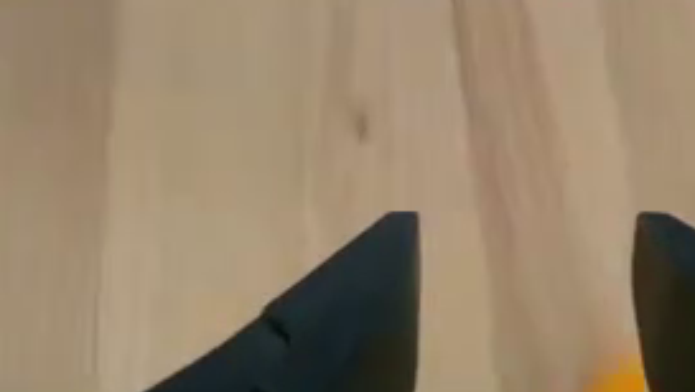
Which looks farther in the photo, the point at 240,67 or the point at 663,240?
the point at 240,67

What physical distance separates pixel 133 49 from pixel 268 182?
0.171 ft

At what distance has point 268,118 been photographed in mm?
225

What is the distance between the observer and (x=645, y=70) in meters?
0.243

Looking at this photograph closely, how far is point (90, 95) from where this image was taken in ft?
0.727

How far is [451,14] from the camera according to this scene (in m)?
0.242

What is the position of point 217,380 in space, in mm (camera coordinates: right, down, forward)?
(-10, 14, 66)

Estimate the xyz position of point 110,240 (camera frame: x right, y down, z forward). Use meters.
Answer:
(-0.056, 0.010, 0.210)

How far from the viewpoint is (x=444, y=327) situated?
21.1 centimetres

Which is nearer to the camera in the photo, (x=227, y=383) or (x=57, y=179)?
(x=227, y=383)

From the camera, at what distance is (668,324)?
0.090 meters

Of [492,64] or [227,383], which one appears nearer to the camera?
[227,383]

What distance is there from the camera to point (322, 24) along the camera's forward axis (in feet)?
0.774

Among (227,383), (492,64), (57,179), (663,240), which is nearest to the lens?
(227,383)

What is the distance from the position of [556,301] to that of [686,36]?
0.328 ft

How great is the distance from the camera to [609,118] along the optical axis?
0.236m

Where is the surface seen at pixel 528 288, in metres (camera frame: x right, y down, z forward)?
(0.048, 0.024, 0.216)

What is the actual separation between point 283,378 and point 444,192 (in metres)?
0.161

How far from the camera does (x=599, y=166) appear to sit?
231mm

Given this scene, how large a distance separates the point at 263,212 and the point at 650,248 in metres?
0.133

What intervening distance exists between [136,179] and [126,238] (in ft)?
0.050

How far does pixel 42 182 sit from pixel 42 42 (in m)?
0.040

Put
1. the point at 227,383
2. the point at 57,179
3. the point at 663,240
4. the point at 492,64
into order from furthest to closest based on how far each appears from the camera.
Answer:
the point at 492,64 > the point at 57,179 > the point at 663,240 > the point at 227,383
